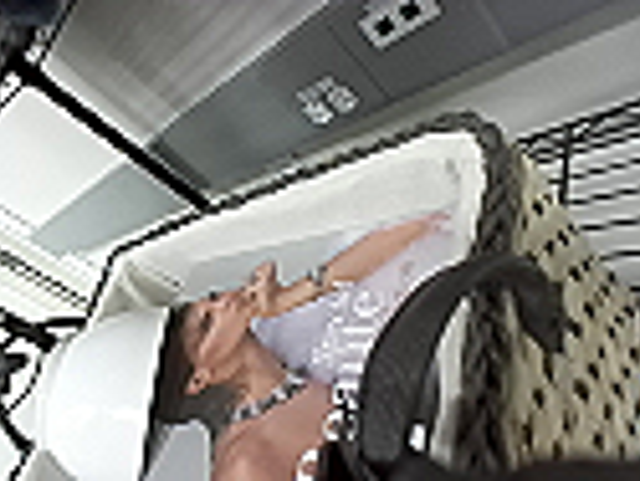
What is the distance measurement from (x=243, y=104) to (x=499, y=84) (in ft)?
0.989

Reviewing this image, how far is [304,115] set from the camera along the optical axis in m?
0.556

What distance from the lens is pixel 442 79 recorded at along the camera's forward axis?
45.5 cm

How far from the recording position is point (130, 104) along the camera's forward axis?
0.708 metres

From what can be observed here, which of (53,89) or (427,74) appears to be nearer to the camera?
(427,74)

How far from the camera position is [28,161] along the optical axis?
0.972 metres

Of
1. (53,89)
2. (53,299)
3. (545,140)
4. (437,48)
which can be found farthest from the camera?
(53,299)

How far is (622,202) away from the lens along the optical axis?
0.565 m

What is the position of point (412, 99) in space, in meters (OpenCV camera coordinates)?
(0.107, -0.165, 0.535)

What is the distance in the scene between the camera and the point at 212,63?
1.927 feet

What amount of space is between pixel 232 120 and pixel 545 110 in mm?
376

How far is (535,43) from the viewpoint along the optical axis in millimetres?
441

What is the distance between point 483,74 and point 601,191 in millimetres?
219

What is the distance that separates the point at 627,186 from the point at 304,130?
384mm

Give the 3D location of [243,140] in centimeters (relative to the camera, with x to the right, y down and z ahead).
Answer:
(-11.1, -14.3, 63.6)

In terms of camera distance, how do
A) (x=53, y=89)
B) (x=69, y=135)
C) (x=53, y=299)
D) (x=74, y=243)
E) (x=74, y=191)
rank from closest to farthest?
(x=53, y=89) < (x=69, y=135) < (x=74, y=191) < (x=74, y=243) < (x=53, y=299)

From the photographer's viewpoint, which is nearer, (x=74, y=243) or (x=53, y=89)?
(x=53, y=89)

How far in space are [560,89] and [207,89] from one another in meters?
0.437

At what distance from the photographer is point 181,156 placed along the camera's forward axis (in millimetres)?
717

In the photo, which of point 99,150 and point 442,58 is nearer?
point 442,58

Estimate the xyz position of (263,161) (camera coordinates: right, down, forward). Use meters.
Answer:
(-0.084, -0.118, 0.661)

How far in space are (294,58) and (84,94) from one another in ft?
1.433

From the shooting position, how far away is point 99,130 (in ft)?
2.218
